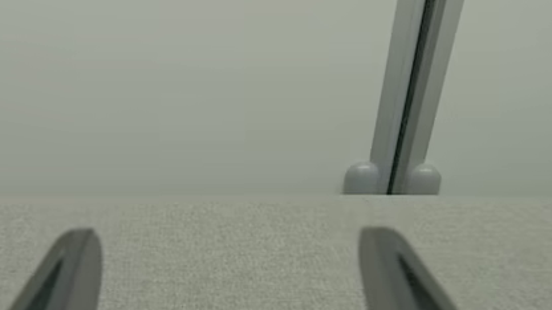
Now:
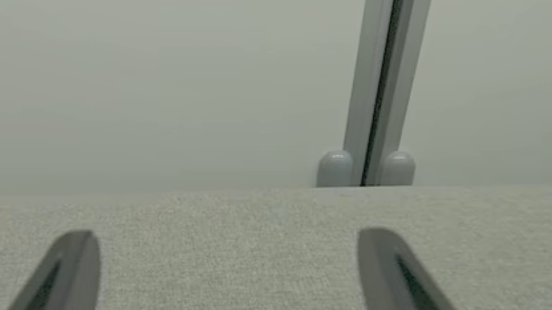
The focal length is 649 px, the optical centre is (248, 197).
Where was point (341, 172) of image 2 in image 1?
[368, 182]
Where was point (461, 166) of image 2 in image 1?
[486, 180]
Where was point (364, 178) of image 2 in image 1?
[390, 188]
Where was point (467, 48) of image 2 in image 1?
[494, 64]
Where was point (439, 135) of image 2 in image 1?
[465, 149]
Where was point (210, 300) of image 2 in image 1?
[241, 293]
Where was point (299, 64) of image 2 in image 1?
[328, 76]
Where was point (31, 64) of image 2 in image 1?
[70, 71]
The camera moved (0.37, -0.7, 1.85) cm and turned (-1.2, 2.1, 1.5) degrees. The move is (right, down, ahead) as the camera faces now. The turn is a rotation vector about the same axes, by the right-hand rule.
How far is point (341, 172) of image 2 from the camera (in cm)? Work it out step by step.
In image 1: (368, 182)
Lens distortion: small
With the camera's turn undone = (368, 182) rotated by (1.2, -2.1, -1.5) degrees = (343, 166)
Disparity in y = 166 − 172 = -6 px, too small to triangulate
Depth by eye ≈ 76.5 cm
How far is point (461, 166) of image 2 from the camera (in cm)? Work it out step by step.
In image 1: (486, 180)
Lens distortion: small
With the camera's turn undone = (486, 180) rotated by (1.2, -2.1, -1.5) degrees = (459, 161)
Disparity in y = 161 − 166 = -5 px, too small to triangulate
Depth by eye ≈ 79.4 cm
